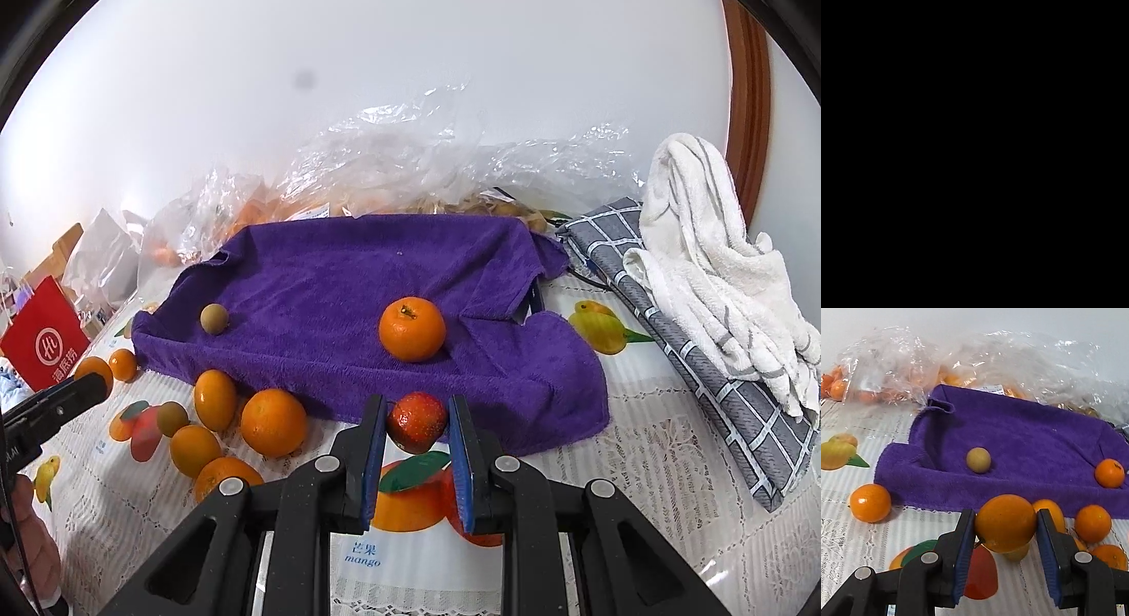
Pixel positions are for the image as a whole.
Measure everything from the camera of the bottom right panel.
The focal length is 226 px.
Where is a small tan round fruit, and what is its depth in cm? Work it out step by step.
Pixel: (979, 460)
Endpoints: (966, 460), (992, 460)
Size in pixels = 992 - 966 = 26 px
Real size ≈ 2.7 cm
Depth = focal length · real size / size in pixels = 226 · 2.7 / 26 = 23.5 cm
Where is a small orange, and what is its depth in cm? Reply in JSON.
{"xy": [1110, 473], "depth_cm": 27.3}
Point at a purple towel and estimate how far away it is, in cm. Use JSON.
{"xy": [1027, 438], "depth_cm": 33.6}
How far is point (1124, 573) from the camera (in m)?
0.070
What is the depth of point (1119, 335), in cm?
43.0
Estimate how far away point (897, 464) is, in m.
0.173
